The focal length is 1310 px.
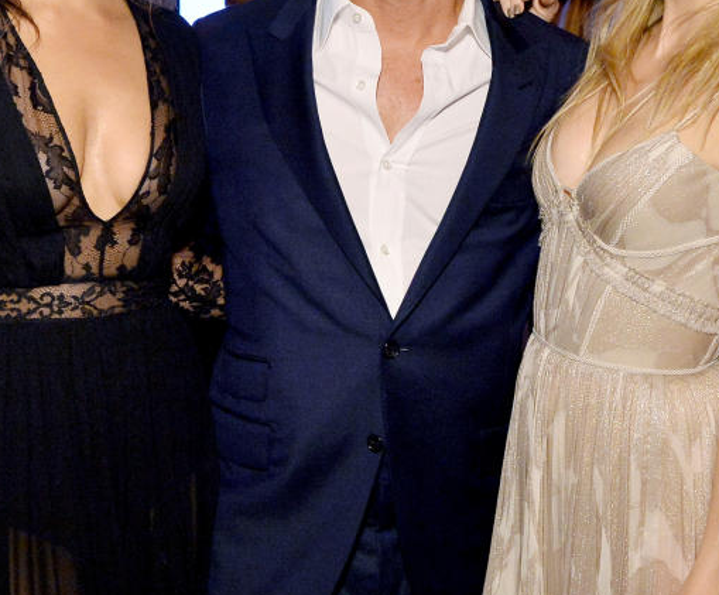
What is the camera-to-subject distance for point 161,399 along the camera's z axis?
1860 millimetres

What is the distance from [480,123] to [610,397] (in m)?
0.43

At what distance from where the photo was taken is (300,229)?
183 cm

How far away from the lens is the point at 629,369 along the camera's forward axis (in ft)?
5.82

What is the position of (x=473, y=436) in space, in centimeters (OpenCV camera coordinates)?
(16, 20, 191)

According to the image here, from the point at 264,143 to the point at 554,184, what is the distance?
0.41m

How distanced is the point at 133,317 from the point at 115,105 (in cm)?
30

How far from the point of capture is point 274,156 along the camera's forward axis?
186cm

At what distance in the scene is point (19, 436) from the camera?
1764 mm

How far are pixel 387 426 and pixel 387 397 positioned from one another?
4cm

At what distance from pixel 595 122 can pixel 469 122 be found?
0.62 ft

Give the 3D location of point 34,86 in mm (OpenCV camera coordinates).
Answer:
(-447, -289, 1771)

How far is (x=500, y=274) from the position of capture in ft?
6.22

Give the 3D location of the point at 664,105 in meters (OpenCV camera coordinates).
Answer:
(0.40, -0.25, 1.73)

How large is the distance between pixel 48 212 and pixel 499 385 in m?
0.69

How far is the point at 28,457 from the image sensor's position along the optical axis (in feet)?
5.83

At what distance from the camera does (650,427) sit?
5.74ft

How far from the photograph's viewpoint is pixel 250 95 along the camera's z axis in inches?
75.4
